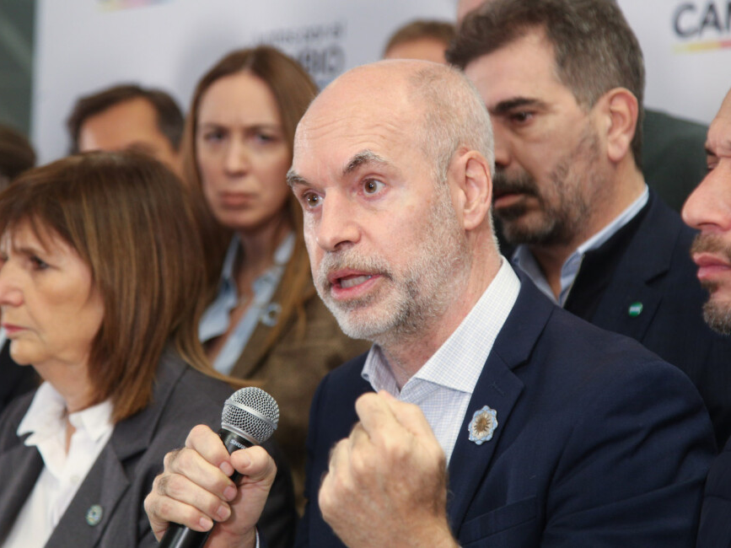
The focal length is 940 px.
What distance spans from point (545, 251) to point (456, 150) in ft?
3.02

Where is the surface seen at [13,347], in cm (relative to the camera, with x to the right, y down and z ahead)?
(-97, 20, 256)

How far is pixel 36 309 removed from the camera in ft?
8.39

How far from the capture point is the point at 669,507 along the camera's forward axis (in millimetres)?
1734

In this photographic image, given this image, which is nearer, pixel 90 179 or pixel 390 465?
pixel 390 465

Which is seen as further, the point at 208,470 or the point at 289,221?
the point at 289,221

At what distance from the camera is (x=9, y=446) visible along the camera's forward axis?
284cm

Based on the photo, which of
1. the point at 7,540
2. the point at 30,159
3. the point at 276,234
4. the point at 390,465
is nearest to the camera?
the point at 390,465

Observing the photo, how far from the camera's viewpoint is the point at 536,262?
3004mm

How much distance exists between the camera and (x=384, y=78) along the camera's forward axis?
2.09 metres

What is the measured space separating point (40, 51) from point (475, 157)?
14.0 ft

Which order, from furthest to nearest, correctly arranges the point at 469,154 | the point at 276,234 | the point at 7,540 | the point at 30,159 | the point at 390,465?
the point at 30,159
the point at 276,234
the point at 7,540
the point at 469,154
the point at 390,465

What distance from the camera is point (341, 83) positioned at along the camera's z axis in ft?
6.99

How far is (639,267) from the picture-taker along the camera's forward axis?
2596 mm

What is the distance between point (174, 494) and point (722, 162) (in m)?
1.29

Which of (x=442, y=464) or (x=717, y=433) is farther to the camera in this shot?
(x=717, y=433)

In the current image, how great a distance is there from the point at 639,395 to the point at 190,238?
148 centimetres

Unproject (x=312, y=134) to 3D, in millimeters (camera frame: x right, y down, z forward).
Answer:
(-118, -310, 2077)

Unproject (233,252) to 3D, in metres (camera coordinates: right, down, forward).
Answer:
(-0.52, -0.08, 3.66)

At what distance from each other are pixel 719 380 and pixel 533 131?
897 millimetres

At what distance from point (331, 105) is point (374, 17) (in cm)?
223

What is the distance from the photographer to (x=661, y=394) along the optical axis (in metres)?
1.77

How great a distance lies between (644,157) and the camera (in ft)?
10.4
